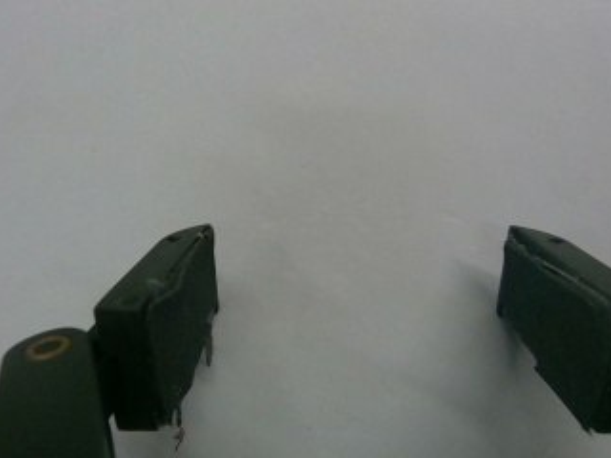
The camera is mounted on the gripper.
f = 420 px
As the crow flies, the surface at <125, 252> to the surface at <562, 187> is fourteen centimetres.
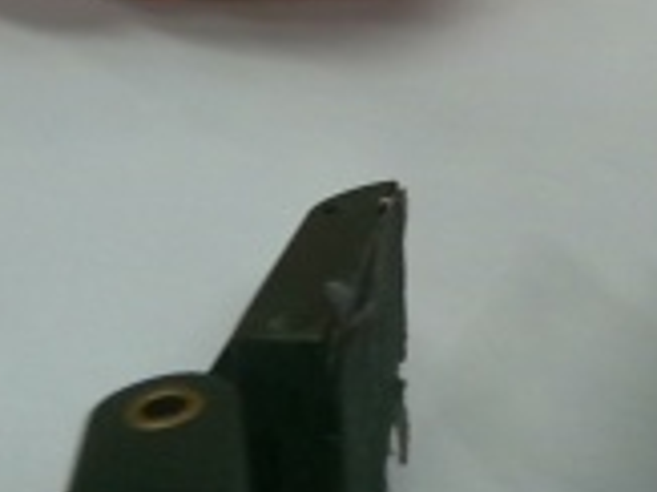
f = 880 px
As the crow flies, the surface at <276, 127> to the surface at <30, 296> is five centimetres.
